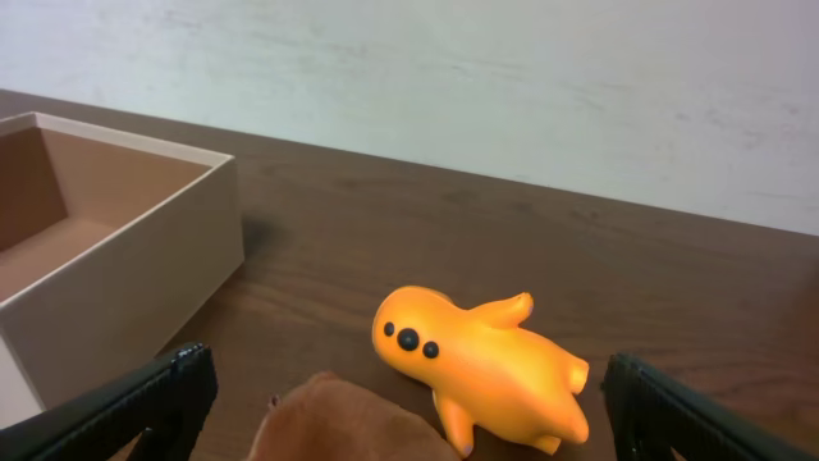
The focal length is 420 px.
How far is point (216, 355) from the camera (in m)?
0.294
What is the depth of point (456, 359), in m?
0.248
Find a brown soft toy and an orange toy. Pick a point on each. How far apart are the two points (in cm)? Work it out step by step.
Brown soft toy: at (330, 423), depth ≈ 19.3 cm
Orange toy: at (502, 375), depth ≈ 23.6 cm
Offset across the image ≈ 9.0 cm
Depth offset = 23.6 - 19.3 = 4.3 cm
Straight-line distance = √(offset across the image² + depth offset²) = √(9.0² + 4.3²) = 10.0 cm
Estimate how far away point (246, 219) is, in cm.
44.1
